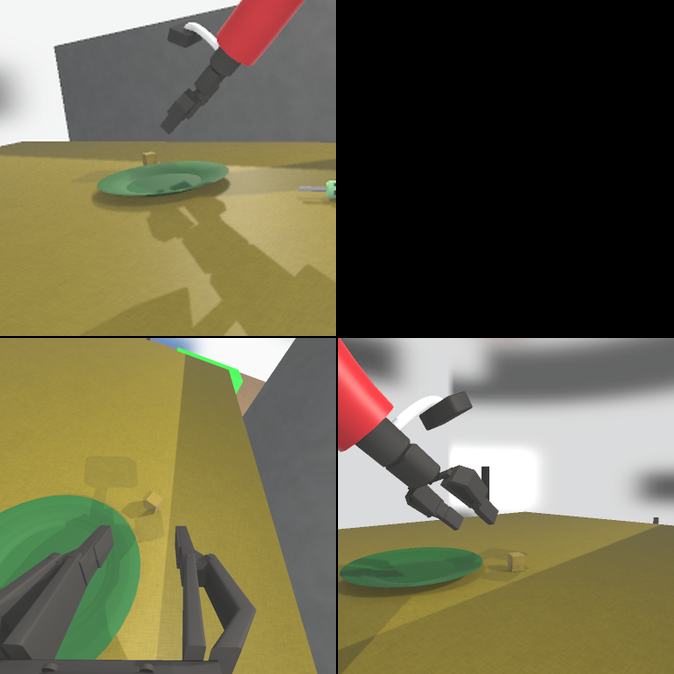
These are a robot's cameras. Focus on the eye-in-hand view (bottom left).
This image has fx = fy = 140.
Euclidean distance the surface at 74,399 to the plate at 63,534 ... 370mm
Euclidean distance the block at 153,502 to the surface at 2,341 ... 689mm
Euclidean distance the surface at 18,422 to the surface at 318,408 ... 882mm
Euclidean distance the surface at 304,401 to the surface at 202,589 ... 794mm
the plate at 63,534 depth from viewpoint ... 210mm
